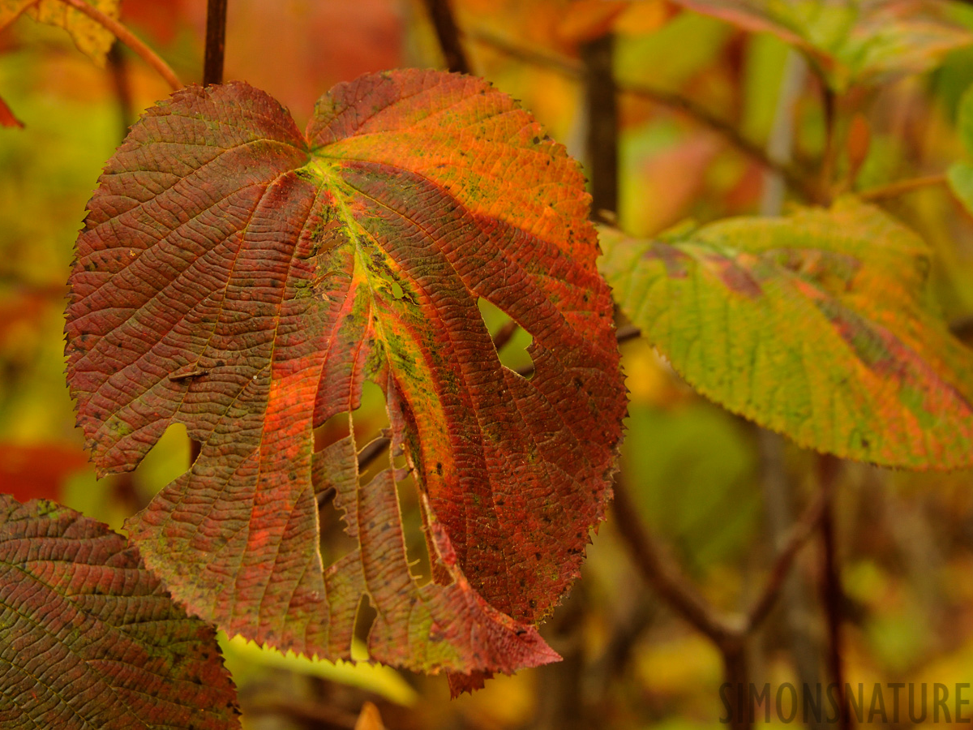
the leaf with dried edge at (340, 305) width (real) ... 12.2 centimetres
